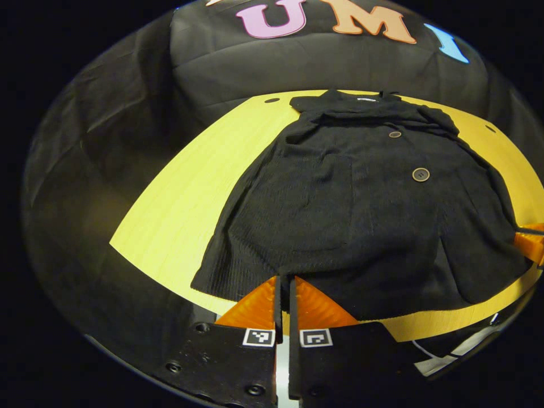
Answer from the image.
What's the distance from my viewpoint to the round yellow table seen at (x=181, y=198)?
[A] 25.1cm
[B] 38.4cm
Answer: [A] 25.1cm
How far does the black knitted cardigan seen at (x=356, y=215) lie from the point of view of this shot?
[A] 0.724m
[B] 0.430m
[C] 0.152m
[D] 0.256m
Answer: [C] 0.152m
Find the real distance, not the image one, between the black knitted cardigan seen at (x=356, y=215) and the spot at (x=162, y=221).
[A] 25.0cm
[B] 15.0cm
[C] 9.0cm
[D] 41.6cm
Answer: [A] 25.0cm
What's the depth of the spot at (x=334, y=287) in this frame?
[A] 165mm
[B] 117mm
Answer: [B] 117mm
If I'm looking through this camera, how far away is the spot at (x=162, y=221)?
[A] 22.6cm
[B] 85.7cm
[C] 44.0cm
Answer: [A] 22.6cm
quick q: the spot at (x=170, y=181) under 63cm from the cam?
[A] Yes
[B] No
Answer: [A] Yes
